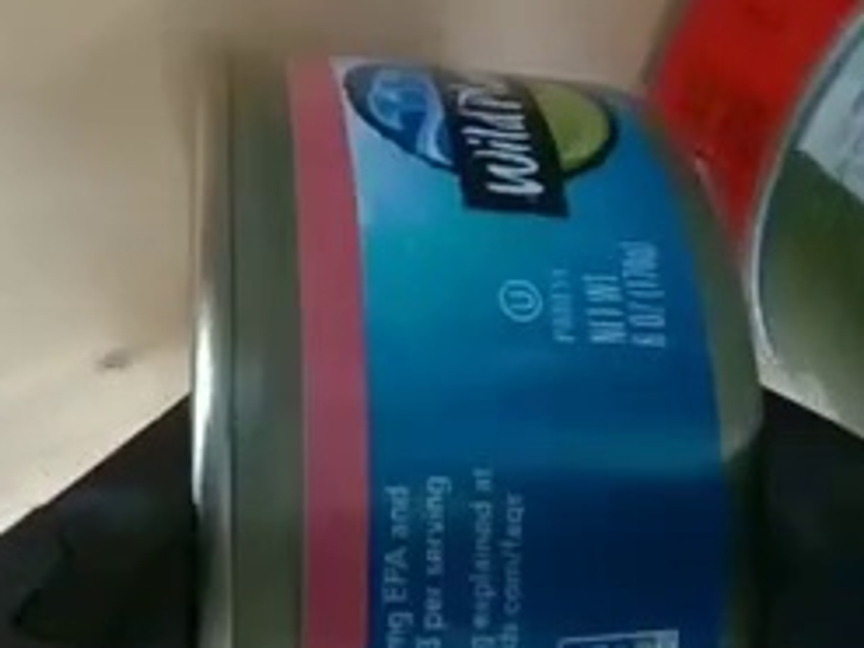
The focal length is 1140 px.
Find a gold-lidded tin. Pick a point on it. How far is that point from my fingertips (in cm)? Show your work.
Where the fingertips would meet: pixel (443, 418), depth ≈ 11.0 cm
Gold-lidded tin: pixel (480, 401), depth ≈ 7.8 cm
Forward = object depth - fingertip depth = 7.8 - 11.0 = -3.2 cm
Right of the fingertips ≈ 0.0 cm
Down from the fingertips ≈ -0.7 cm
Straight-line distance = sqrt(forward^2 + right^2 + down^2) = sqrt((-3.2)^2 + 0.0^2 + (-0.7)^2) = 3.3 cm
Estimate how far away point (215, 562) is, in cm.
7.9
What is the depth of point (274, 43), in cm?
14.7
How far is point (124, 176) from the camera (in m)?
0.15
